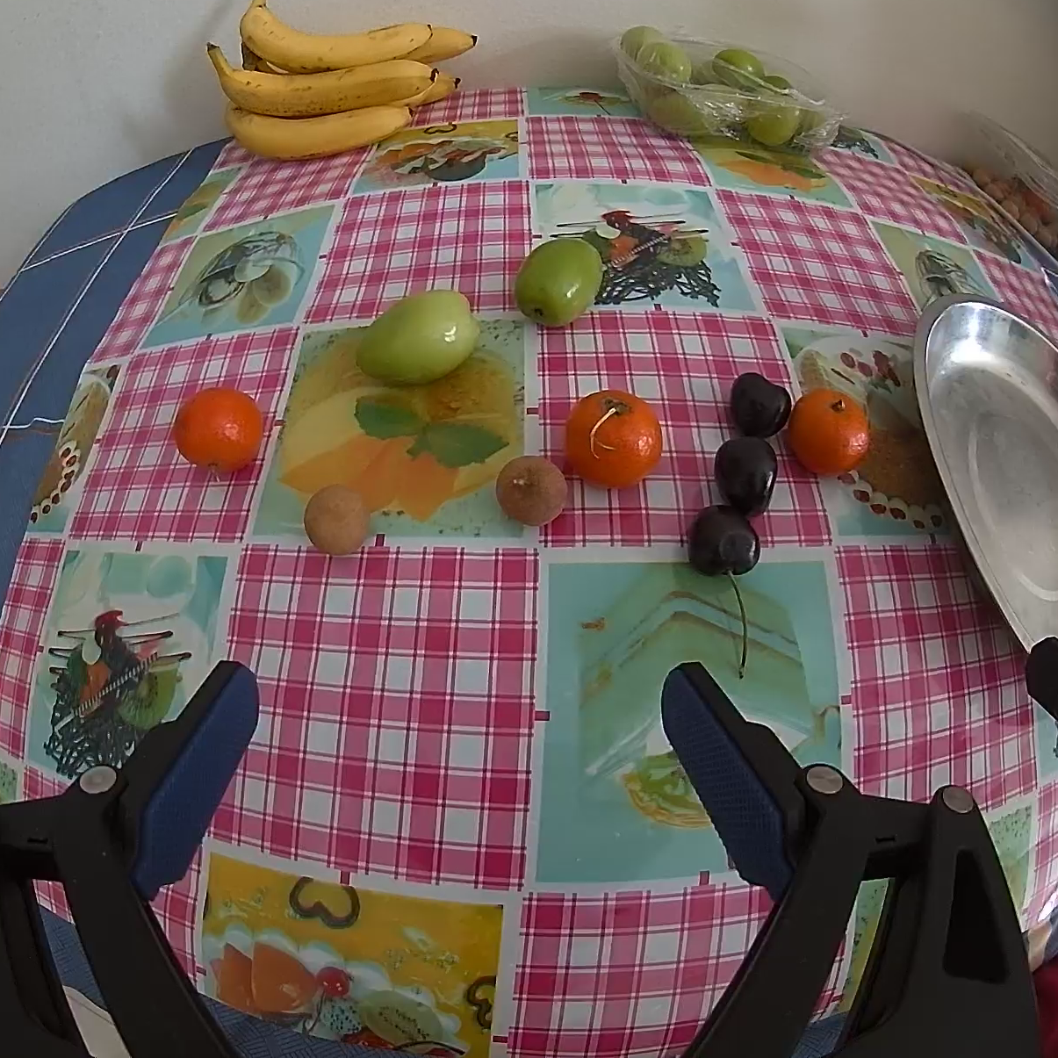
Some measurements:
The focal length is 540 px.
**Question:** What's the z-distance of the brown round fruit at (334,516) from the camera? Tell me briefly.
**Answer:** About 19.3 centimeters.

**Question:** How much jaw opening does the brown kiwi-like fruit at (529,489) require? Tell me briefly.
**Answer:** Looks like 2.5 centimeters.

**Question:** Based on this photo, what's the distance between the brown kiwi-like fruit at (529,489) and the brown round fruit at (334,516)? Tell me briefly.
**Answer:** ~7.1 centimeters

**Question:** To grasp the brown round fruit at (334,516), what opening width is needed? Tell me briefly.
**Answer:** Approximately 2.5 centimeters.

